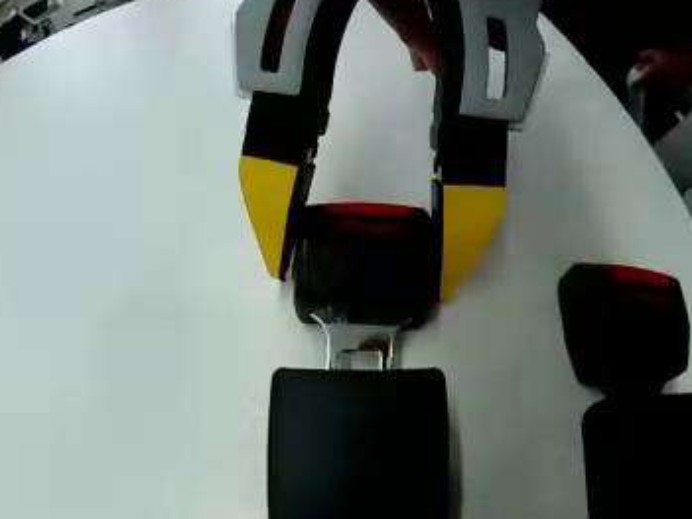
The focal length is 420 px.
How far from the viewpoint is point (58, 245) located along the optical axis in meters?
0.186

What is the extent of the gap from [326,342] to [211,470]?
6.1 cm

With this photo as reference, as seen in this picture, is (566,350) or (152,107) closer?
(566,350)

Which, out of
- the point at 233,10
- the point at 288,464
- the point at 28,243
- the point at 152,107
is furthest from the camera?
the point at 233,10

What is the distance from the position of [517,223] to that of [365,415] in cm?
12.1

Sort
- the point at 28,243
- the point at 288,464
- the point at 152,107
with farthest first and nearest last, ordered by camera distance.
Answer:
the point at 152,107, the point at 28,243, the point at 288,464

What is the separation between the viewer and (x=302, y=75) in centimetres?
12.7

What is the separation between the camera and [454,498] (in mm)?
114

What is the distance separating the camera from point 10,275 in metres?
0.178

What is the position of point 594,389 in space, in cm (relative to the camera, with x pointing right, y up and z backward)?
(9.5, -4.5, -13.3)

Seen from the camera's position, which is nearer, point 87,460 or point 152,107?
point 87,460

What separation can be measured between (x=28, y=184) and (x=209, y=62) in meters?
0.157

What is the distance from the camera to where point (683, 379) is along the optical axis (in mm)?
133

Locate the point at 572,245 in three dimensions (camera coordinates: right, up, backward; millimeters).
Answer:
(104, 10, -173)

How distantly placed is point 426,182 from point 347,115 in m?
0.067

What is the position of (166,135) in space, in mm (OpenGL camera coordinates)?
(-107, 79, -230)

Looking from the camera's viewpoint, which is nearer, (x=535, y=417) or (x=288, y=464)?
(x=288, y=464)

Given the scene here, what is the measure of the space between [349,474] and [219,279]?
10.3 cm

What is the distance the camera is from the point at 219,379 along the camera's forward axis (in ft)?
0.462

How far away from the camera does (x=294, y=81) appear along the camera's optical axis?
0.418 ft

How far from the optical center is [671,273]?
165mm

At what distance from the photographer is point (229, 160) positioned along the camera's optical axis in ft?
0.688
